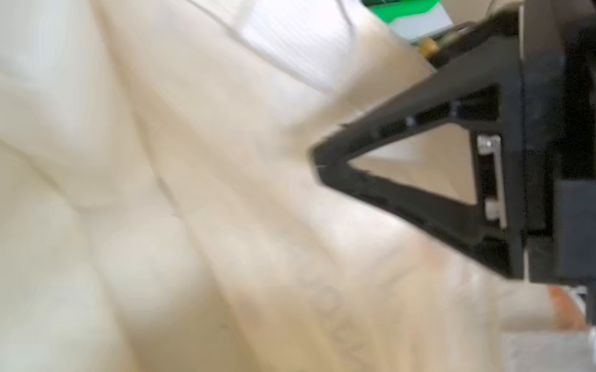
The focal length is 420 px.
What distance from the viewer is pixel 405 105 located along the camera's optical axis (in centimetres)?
12.6

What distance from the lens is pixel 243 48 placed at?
152mm

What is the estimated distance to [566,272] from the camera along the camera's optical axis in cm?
10.3

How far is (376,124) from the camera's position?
0.429 feet

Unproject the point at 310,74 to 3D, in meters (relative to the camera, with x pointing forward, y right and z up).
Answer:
(0.161, 0.006, 0.040)

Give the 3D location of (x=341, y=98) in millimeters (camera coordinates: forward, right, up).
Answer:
(165, 18, 33)

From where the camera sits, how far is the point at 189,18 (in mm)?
148

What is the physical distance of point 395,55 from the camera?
0.151 metres

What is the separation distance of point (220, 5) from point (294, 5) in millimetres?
25

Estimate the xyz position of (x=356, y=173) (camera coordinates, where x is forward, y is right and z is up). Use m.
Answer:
(0.146, 0.021, 0.004)

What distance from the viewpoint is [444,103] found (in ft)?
0.400

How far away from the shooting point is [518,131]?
104 millimetres

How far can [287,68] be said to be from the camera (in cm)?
16.0
